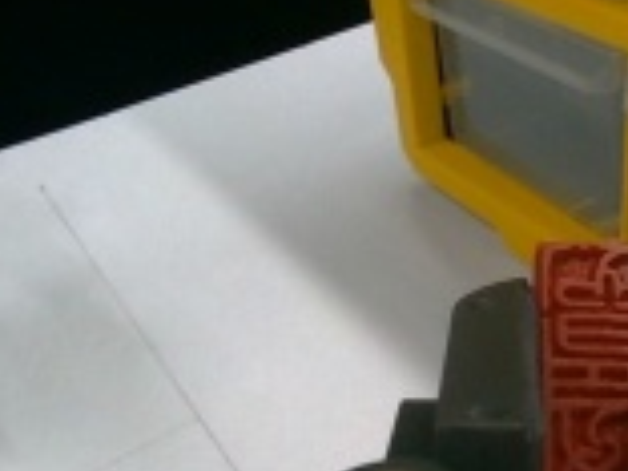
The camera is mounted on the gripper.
<question>Find the depth of the spot at pixel (609, 42). Give it in mm.</question>
<answer>265</answer>
<question>Find the depth of the spot at pixel (368, 356). Give it in mm.</question>
<answer>333</answer>
<question>Find the depth of the spot at pixel (311, 98). Give it in mm.</question>
<answer>504</answer>
<question>Find the depth of the spot at pixel (597, 316). Give it in mm.</question>
<answer>97</answer>
<question>Find the depth of the spot at pixel (380, 183). Give it in mm.</question>
<answer>427</answer>
<question>Find the depth of the spot at pixel (239, 316). Give it in mm.</question>
<answer>366</answer>
